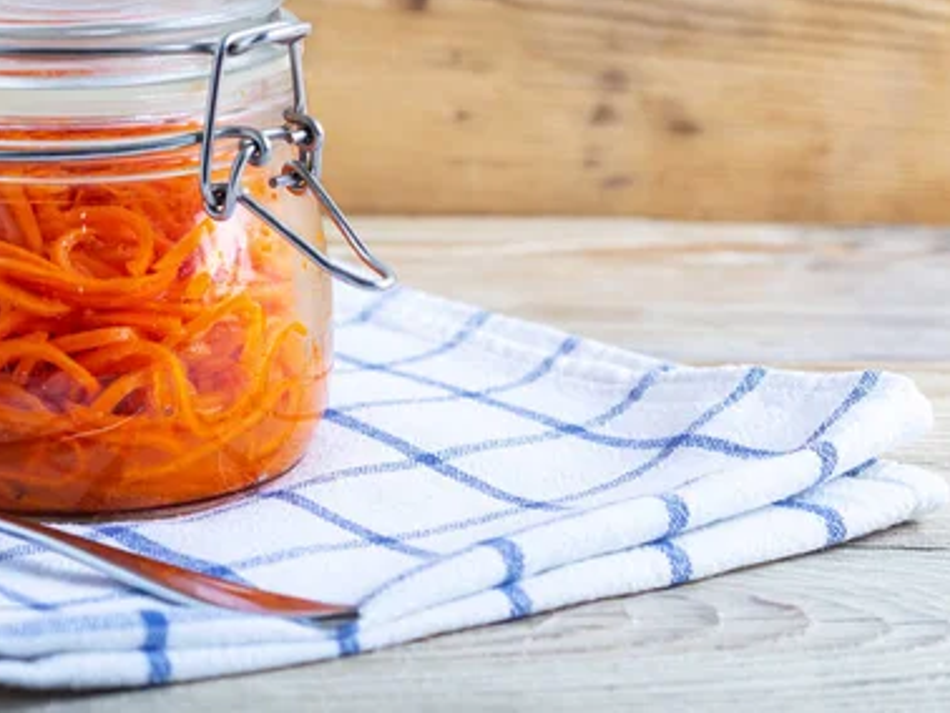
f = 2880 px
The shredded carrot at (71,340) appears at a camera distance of 57 centimetres.
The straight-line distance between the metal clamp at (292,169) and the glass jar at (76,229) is 5 centimetres.
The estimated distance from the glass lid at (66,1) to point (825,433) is 18 centimetres.
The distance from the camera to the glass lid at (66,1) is 59 centimetres.
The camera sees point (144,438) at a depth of 58 centimetres.
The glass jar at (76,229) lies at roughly 57 centimetres from the camera.
